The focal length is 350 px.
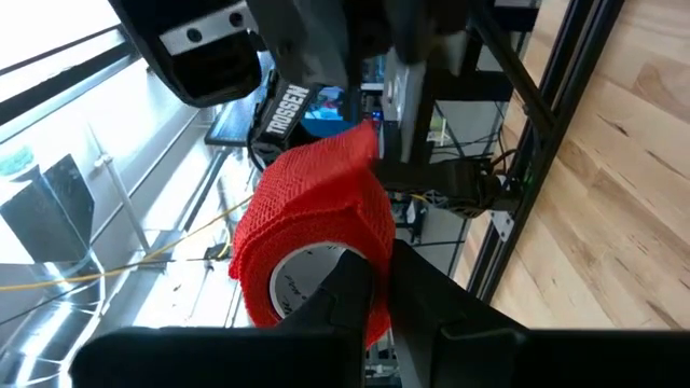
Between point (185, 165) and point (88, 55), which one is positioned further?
point (185, 165)

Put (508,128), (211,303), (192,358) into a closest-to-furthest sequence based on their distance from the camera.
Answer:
(192,358) < (508,128) < (211,303)

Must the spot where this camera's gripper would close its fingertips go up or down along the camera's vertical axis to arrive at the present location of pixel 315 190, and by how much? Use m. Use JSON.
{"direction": "up", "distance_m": 0.021}

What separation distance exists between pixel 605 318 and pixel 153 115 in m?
3.923

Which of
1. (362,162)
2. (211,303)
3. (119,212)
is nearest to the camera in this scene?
(362,162)

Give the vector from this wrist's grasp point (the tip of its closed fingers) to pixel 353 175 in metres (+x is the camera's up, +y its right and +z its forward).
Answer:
(0.026, -0.009, -0.009)

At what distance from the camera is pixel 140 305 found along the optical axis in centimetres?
310.6

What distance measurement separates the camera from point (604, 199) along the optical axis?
0.425m

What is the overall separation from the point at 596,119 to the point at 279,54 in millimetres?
459

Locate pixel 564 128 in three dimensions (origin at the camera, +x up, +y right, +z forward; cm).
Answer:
(9.8, 31.0, 49.5)

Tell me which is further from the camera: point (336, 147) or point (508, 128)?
point (508, 128)

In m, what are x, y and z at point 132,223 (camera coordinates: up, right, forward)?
(-0.246, -2.026, 3.254)

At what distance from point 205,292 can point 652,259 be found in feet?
13.765

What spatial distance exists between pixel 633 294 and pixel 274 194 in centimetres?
44.7

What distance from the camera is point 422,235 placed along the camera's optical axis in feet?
15.422

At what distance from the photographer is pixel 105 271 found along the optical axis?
2.944 metres

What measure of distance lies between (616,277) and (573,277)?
0.250ft

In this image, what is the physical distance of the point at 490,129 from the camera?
104.03 inches

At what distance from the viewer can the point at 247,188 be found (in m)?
5.014

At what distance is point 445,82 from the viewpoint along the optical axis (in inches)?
33.60

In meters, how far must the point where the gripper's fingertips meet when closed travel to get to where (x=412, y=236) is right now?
4.911

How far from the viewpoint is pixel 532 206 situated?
0.579 metres

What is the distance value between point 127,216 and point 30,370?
4.568ft

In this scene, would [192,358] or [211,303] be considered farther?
[211,303]

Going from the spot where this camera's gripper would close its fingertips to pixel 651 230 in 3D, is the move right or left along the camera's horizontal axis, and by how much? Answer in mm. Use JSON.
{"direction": "right", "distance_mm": 306}

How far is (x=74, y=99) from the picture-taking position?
155.4cm

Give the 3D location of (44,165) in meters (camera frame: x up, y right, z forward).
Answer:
(0.163, -1.542, 1.755)
